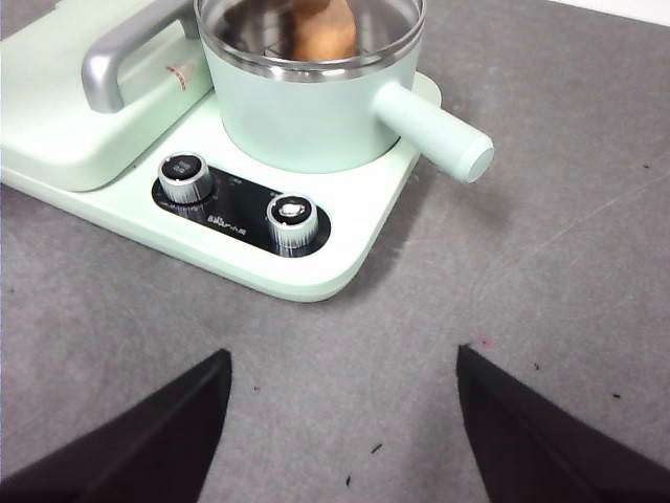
Starting at the lid at x=68, y=146 in the picture, which direction, right or left, leads horizontally to the knob at x=184, y=177? Return JSON.
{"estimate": "right"}
If you ran np.fliplr on the photo, which side would the knob at x=184, y=177 appear on, left or right? Return JSON.
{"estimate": "right"}
